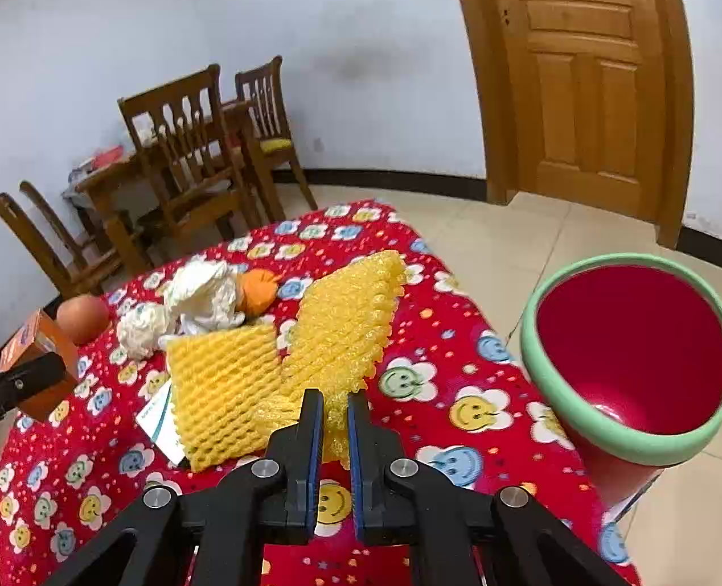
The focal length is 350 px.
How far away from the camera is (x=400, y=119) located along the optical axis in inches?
66.82

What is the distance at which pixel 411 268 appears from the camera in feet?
1.11

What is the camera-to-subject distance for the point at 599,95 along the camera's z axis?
1125 millimetres

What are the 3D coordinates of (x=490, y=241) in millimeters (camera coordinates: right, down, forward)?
(539, -216, 1389)

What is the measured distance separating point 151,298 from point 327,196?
5.972 feet

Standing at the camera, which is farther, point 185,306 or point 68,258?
point 68,258

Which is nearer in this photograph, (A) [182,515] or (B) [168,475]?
(A) [182,515]

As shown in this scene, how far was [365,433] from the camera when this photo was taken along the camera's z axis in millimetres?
88

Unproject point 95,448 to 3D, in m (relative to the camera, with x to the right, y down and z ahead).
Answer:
(-0.235, 0.137, 0.225)

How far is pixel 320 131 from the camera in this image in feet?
6.79

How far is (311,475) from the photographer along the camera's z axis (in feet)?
0.24

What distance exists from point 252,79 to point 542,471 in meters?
2.11

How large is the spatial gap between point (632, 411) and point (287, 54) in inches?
92.07

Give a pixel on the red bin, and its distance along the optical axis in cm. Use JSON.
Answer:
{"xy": [631, 352], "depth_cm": 36.0}

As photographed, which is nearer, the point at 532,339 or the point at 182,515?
the point at 182,515

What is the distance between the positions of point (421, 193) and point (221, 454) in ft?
6.18

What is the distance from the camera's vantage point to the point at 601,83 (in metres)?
1.08

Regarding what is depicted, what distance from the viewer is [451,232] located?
1505mm
